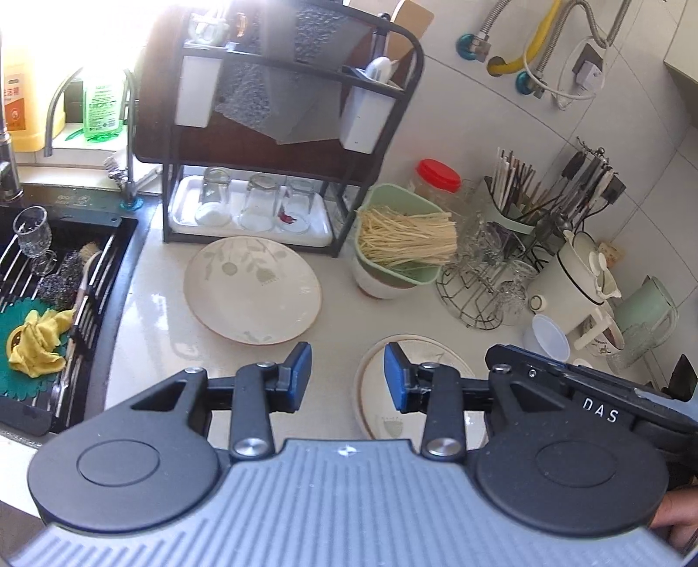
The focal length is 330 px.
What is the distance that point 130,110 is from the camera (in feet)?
1.164

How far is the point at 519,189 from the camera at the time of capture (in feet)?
1.979

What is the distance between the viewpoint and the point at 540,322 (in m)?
0.602

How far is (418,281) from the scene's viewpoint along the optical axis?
456 millimetres

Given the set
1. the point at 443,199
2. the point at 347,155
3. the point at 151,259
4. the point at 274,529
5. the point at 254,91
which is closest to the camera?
the point at 274,529

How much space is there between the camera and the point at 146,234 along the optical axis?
440 millimetres

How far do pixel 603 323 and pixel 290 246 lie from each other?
2.245 ft

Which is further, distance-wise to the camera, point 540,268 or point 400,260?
point 540,268

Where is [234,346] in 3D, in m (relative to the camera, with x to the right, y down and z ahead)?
(-0.139, 0.091, 0.380)

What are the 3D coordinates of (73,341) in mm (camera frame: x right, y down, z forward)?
(-359, 89, 307)

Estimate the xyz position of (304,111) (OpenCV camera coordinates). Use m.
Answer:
(-0.055, -0.205, 0.376)

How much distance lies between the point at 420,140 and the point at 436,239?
0.257 m

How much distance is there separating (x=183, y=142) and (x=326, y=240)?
0.286m

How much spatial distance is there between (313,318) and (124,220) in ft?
1.172

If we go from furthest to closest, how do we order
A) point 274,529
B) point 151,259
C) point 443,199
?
1. point 443,199
2. point 151,259
3. point 274,529

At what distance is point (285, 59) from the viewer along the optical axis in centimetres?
30.9

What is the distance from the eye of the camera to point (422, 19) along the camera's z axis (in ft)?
1.099

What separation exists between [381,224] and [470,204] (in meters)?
0.259

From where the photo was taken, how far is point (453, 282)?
632 millimetres

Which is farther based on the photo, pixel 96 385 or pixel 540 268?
pixel 540 268

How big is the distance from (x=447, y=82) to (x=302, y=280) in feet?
1.453

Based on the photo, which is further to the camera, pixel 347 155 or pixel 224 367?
pixel 347 155

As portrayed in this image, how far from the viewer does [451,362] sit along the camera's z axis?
1.435ft
